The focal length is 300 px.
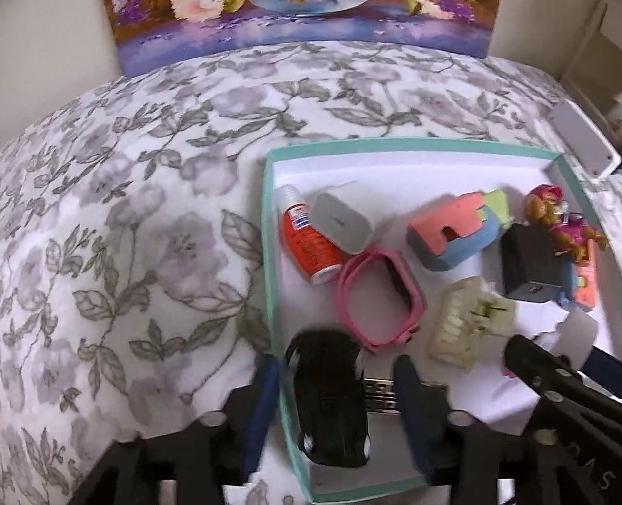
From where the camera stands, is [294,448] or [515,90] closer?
[294,448]

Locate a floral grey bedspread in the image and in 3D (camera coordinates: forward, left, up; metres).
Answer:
[116, 244], at (0.221, 0.169, 0.012)

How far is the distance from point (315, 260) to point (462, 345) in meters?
0.10

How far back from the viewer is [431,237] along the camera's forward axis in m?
0.18

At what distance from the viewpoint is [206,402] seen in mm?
163

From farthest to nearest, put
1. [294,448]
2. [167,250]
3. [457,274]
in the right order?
[167,250], [457,274], [294,448]

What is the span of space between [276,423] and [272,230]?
4.75 inches

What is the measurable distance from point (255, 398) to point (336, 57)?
0.40 meters

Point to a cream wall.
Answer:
(43, 25)

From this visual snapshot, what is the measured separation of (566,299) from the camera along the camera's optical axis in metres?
0.16

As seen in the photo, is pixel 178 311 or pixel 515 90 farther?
pixel 515 90

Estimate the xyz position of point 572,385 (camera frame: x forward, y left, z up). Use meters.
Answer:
(0.071, -0.097, -0.047)

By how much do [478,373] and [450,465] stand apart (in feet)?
0.42

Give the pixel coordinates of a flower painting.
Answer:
(301, 0)

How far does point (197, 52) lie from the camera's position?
1.189 ft

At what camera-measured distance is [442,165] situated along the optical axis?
0.24 metres

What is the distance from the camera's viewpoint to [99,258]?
21.6 cm

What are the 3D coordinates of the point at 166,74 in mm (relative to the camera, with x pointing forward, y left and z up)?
(353, 219, 271)

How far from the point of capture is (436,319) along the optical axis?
178mm

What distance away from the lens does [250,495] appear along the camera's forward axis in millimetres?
135
